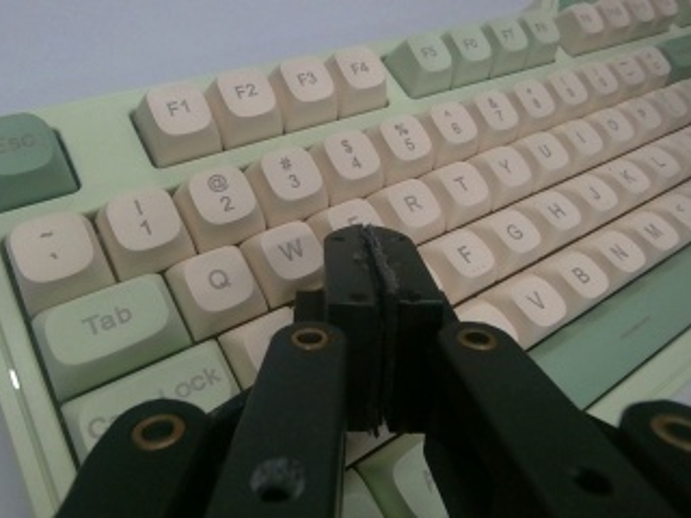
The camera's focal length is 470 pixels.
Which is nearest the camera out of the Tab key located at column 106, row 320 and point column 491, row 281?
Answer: The Tab key located at column 106, row 320 is closer to the camera.
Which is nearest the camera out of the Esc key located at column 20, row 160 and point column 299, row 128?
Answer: The Esc key located at column 20, row 160 is closer to the camera.
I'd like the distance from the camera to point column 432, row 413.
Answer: Close to 7.8 centimetres.
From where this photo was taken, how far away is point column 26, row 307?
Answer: Looks like 9.1 centimetres.
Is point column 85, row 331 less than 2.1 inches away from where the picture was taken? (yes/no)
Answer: No
